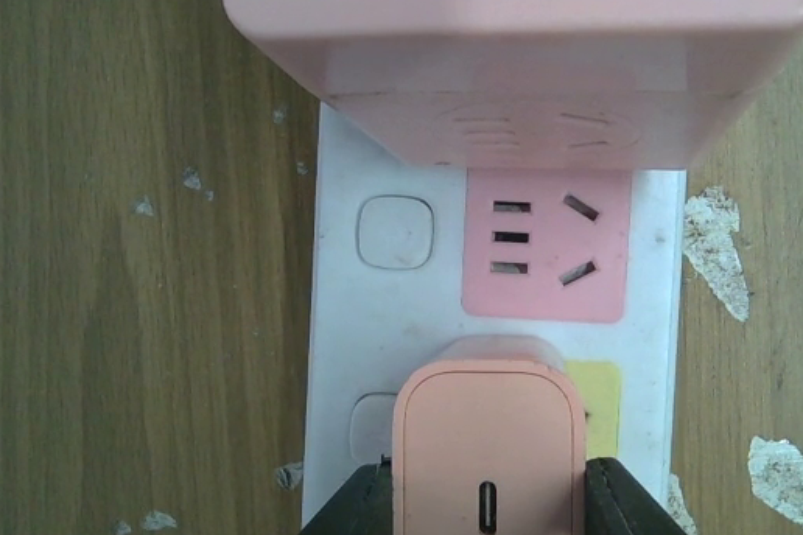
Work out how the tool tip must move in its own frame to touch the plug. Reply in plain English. Estimate: 0mm to the left, 16mm up and 3mm back.
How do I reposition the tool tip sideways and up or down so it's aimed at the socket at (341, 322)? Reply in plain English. Approximately 31mm to the left and 9mm up.
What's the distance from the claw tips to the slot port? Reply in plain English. The fingertips are 9mm from the slot port.
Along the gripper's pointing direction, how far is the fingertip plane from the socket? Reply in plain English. 41mm or so.
